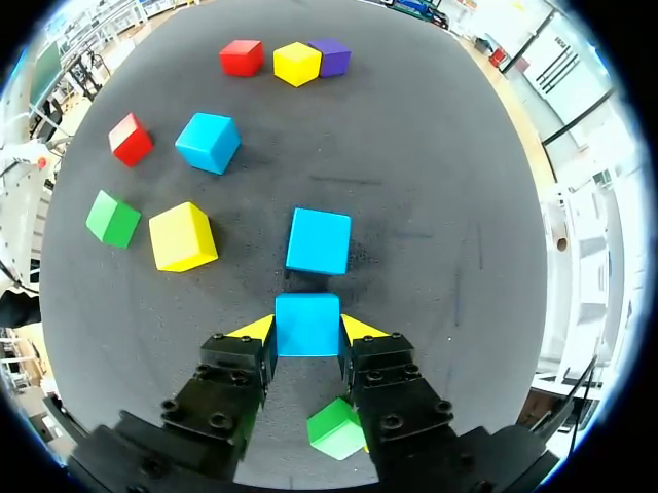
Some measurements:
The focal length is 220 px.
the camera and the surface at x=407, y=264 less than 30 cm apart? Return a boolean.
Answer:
true
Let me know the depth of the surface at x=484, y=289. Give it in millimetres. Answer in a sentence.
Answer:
The depth of the surface at x=484, y=289 is 144 mm.
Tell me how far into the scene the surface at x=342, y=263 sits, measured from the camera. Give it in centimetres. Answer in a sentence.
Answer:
Measured from the camera, the surface at x=342, y=263 is 10.6 cm away.
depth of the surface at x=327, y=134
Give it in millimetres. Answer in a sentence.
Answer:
Seen from the camera, the surface at x=327, y=134 lies at a depth of 152 mm.
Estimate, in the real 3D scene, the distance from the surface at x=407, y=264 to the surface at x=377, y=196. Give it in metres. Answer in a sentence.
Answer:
distance from the surface at x=407, y=264 to the surface at x=377, y=196 is roughly 0.052 m
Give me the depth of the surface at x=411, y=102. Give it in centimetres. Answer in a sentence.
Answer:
The surface at x=411, y=102 lies at roughly 17.2 cm from the camera.
